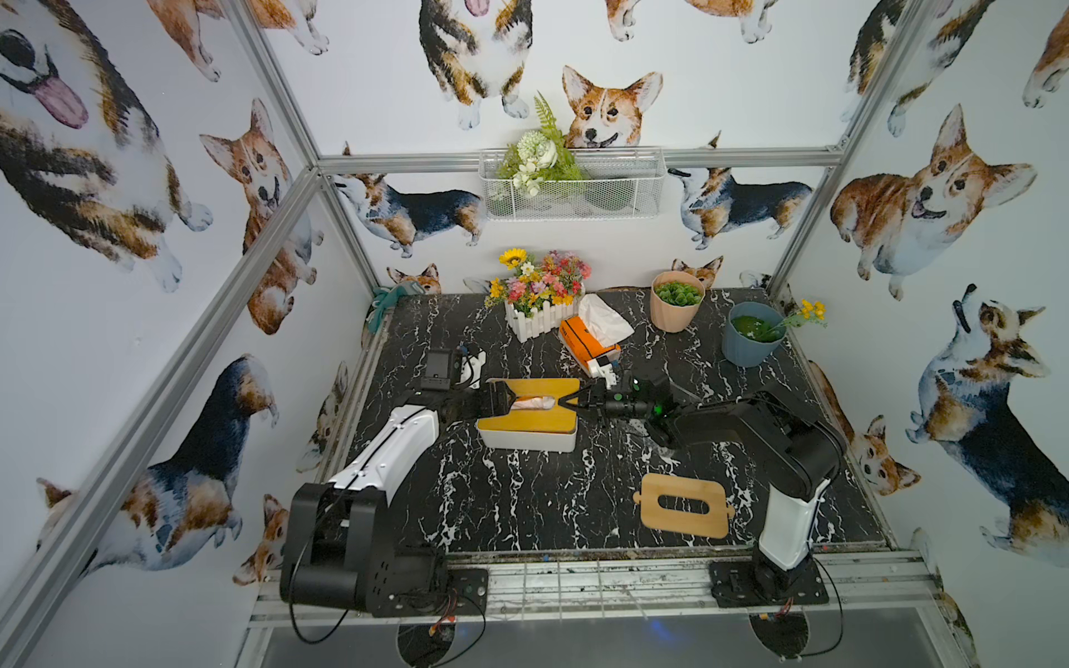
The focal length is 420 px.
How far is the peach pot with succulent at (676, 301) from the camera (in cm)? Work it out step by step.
Endpoints: (650, 301), (701, 301)
Physical span ~ 12.6 cm
Span in pixels = 701 - 650 = 51 px
Distance from the camera = focal length * physical span / span in pixels = 420 * 12.6 / 51 = 103.8 cm
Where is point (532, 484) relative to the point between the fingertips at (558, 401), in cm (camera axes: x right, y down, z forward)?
-5.6, 17.8, 2.0
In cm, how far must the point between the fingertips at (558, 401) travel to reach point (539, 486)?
19.0
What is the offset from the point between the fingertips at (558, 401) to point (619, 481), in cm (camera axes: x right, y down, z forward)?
13.0, 17.3, 2.1
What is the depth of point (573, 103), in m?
0.876
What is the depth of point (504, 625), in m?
0.731
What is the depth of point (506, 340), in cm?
113.2
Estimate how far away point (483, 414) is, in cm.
79.0
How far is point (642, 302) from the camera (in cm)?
122.4
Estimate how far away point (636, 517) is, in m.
0.838
